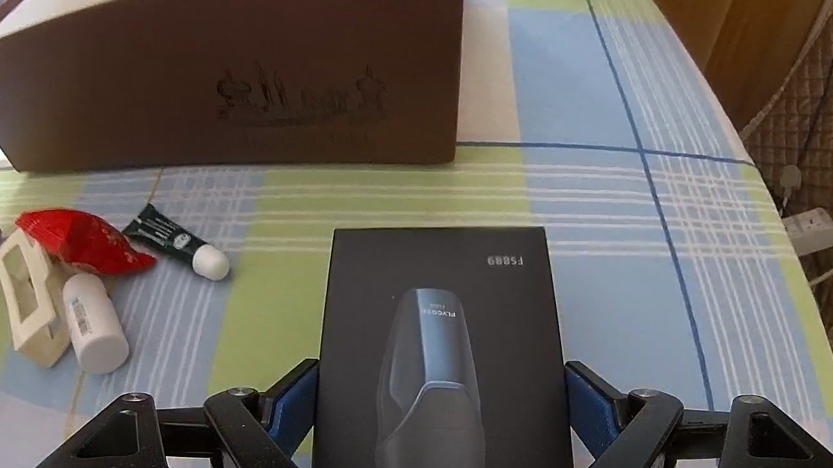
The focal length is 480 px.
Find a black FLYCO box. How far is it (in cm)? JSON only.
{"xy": [442, 381], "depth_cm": 11.5}
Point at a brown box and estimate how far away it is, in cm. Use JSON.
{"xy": [288, 18], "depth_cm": 18.5}
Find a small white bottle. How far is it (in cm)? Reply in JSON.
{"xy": [95, 329], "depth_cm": 17.5}
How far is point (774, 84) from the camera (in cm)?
73.5
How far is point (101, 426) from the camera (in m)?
0.07
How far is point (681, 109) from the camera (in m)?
0.30
